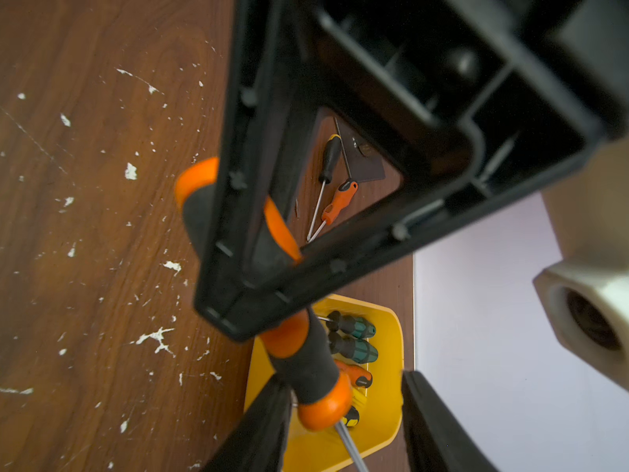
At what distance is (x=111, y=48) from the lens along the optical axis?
0.903 ft

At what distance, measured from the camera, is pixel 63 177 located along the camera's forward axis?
228 millimetres

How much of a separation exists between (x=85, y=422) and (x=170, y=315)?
0.084m

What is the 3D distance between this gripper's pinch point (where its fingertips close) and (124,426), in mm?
224

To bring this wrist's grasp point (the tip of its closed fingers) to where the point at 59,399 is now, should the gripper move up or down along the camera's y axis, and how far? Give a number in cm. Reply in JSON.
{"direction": "down", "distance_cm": 5.5}

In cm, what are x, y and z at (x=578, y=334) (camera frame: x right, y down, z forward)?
(8.8, 3.1, 8.0)

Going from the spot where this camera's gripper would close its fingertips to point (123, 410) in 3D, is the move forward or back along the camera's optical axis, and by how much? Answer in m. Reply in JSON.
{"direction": "forward", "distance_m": 0.129}

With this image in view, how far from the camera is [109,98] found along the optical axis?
26.4 centimetres

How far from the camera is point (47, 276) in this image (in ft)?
0.687

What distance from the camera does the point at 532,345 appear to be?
451mm

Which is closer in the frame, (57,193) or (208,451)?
(57,193)

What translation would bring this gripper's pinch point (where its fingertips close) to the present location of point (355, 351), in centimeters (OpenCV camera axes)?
(4.9, 10.8, 29.1)

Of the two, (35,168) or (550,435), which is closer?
(35,168)

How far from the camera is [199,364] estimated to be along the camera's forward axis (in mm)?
268

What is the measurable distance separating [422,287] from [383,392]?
0.299m

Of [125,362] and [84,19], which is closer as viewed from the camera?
[125,362]

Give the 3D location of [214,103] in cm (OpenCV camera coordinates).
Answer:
(-12.4, -15.6, 34.7)

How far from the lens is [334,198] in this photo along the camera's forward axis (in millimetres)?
447

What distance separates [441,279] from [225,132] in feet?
2.108

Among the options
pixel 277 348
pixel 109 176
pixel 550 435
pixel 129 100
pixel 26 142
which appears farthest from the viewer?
pixel 550 435

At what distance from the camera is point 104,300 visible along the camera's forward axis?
229 millimetres

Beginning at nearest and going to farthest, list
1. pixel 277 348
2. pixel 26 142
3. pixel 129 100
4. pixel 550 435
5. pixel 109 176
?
pixel 277 348
pixel 26 142
pixel 109 176
pixel 129 100
pixel 550 435

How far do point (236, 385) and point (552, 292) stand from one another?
294 mm

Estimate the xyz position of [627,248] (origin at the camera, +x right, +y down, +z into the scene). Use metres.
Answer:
(0.085, 0.003, 0.064)

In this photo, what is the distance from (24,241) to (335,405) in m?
0.247

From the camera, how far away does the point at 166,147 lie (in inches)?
11.48

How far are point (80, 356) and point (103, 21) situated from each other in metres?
0.284
